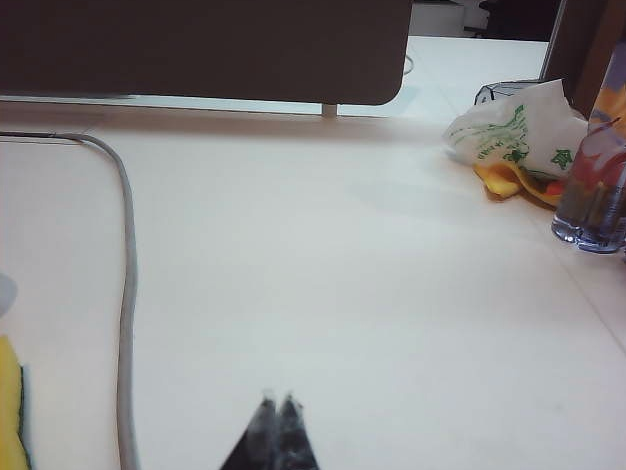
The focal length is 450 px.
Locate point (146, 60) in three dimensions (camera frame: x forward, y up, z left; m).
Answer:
(0.633, 0.241, 0.230)

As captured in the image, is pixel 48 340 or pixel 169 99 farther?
pixel 169 99

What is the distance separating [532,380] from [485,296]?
3.06 inches

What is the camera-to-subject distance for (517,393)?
0.268 m

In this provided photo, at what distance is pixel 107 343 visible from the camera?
11.63 inches

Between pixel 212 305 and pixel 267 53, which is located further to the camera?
pixel 267 53

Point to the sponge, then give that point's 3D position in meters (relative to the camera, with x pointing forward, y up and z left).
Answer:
(7, 411), at (0.218, -0.084, 0.145)

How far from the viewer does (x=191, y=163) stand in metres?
0.530

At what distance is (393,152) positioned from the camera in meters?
0.572

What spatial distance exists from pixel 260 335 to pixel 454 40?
1.194m

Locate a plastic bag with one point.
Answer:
(512, 133)

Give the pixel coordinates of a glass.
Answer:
(599, 188)

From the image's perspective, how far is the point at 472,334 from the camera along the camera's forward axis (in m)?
0.308

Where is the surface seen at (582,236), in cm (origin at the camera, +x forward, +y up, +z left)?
(39.5, -0.1, -23.4)

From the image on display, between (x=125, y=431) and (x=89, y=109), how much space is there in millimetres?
576

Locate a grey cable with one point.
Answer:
(127, 294)

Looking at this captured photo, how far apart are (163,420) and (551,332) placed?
0.834ft

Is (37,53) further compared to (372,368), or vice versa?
(37,53)

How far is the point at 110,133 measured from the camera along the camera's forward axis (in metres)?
0.605

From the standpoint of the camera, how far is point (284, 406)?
0.846ft

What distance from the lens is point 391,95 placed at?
0.637 m
